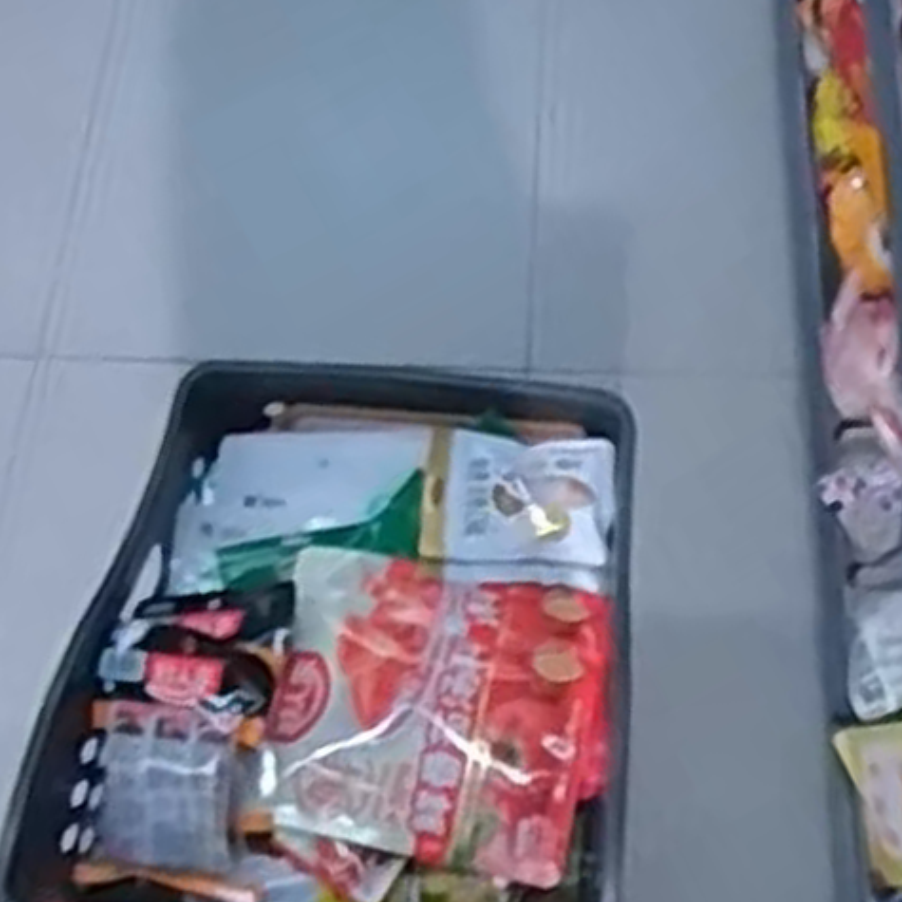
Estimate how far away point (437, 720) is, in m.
1.027
